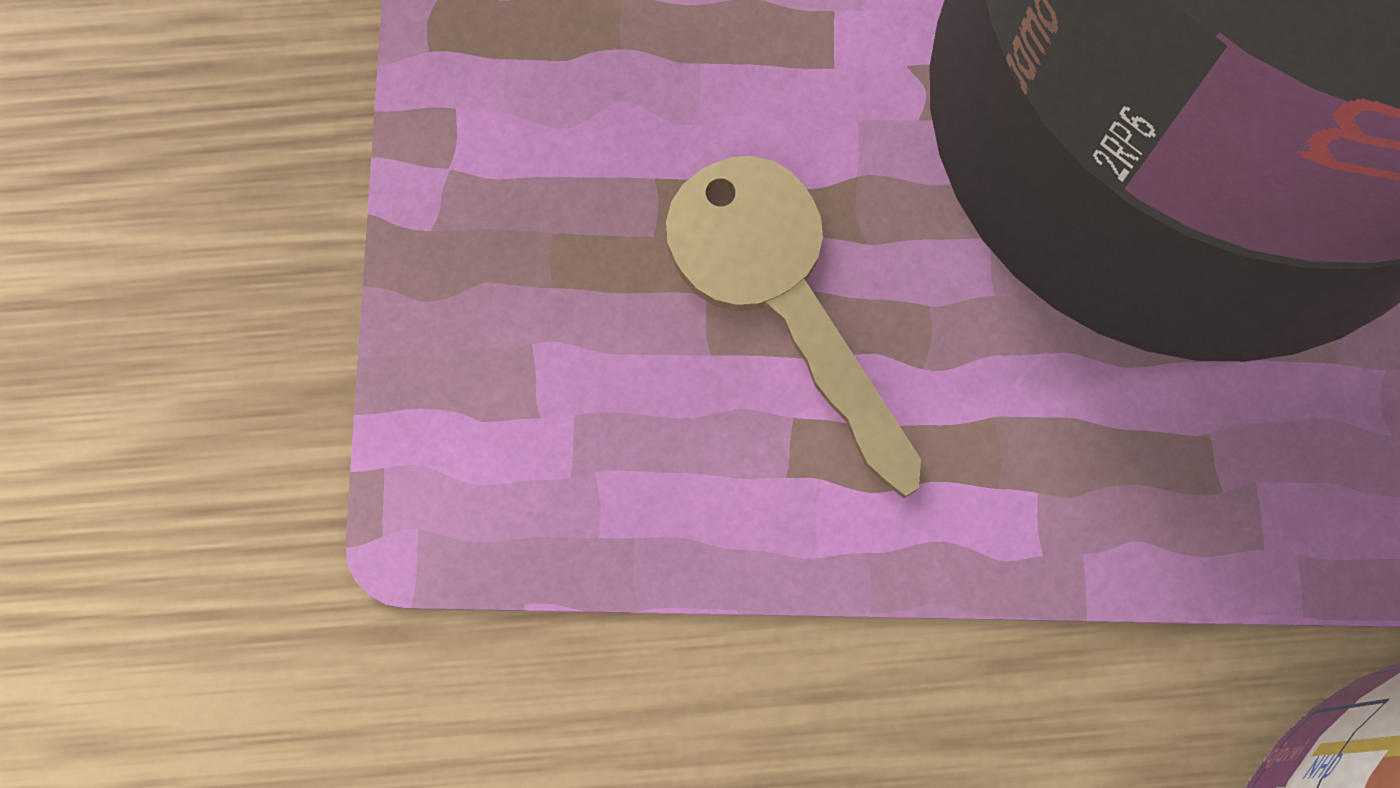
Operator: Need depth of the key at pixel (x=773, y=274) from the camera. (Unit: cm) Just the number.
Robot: 22.4
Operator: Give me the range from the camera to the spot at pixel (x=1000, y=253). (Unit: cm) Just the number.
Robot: 22.6
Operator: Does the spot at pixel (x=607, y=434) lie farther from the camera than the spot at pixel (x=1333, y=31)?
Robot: yes
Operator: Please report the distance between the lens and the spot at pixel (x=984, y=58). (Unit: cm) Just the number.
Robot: 19.9
